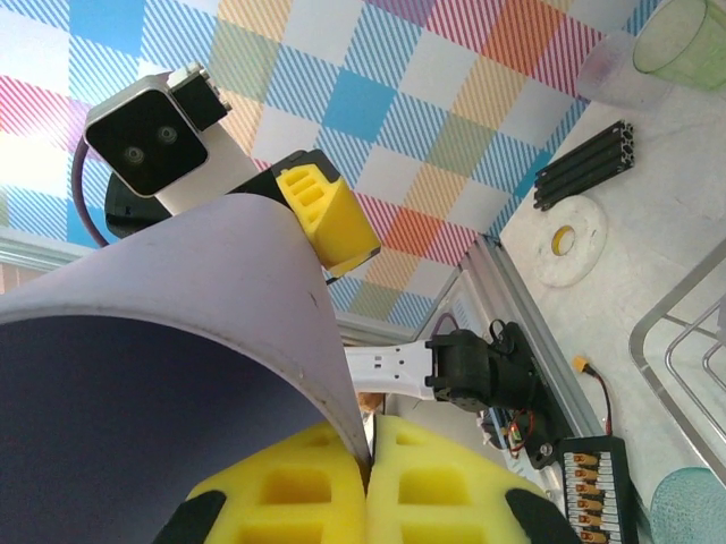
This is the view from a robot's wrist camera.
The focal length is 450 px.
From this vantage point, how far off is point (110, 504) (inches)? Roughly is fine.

4

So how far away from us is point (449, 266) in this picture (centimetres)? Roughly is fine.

86

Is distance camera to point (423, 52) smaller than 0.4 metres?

no

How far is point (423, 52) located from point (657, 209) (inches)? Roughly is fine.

14

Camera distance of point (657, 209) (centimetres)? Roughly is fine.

48

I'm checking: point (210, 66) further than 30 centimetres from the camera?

yes

